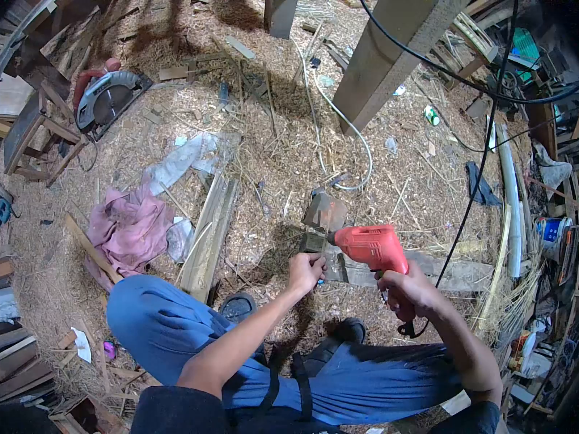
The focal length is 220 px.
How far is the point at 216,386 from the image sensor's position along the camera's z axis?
213 millimetres

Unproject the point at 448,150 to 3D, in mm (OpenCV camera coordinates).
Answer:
(679, -283, 738)

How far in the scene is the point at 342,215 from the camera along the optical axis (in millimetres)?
597

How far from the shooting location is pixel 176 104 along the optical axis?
58.2 centimetres

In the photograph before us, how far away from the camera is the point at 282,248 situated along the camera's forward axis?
1.949 ft

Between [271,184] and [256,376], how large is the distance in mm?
468

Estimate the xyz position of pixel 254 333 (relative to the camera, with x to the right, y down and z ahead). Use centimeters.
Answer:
(-5.2, 18.2, 30.9)

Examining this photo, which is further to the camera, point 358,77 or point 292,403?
point 358,77

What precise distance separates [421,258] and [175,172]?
759 mm

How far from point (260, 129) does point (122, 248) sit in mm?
516

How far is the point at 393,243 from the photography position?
33.4 cm

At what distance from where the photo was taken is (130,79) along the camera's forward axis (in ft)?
1.557

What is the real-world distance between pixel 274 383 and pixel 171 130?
2.418 ft

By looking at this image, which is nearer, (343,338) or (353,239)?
(353,239)

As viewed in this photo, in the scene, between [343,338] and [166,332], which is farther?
[343,338]

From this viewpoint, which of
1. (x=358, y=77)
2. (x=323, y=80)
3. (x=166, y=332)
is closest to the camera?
(x=166, y=332)

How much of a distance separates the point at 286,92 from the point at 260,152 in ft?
0.752

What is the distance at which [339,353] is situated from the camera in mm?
507

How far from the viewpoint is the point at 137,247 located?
492 mm

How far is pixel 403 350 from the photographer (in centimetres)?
41.0

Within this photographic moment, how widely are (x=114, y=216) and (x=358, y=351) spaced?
766mm

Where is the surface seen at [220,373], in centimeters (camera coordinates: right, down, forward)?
(-9.0, 21.3, 23.6)

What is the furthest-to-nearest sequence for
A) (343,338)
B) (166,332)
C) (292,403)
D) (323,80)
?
(323,80)
(343,338)
(292,403)
(166,332)
